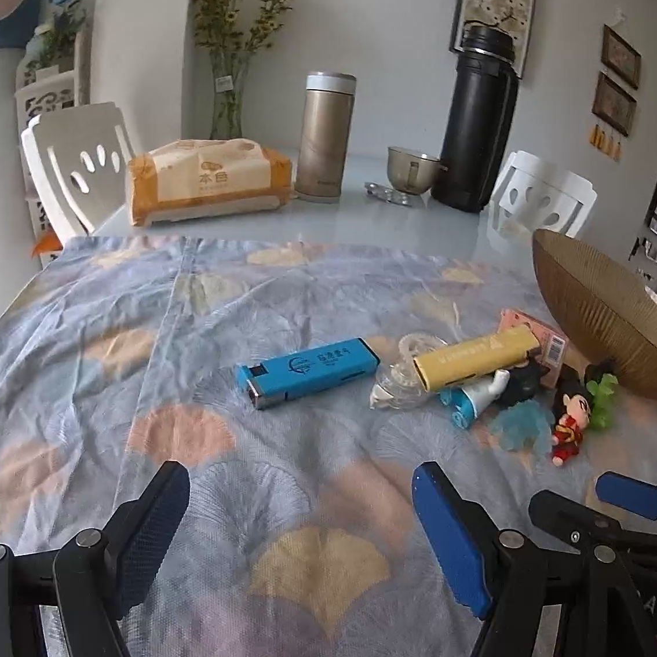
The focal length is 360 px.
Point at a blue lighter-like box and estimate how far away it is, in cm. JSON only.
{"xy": [307, 369], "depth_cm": 19.3}
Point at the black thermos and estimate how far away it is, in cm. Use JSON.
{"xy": [475, 119], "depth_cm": 44.7}
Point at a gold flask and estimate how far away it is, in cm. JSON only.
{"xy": [324, 139], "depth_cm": 41.0}
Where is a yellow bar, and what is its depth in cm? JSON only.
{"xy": [481, 356], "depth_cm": 18.0}
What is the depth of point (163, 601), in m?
0.108
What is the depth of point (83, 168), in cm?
47.3
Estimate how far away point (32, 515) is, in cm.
12.0
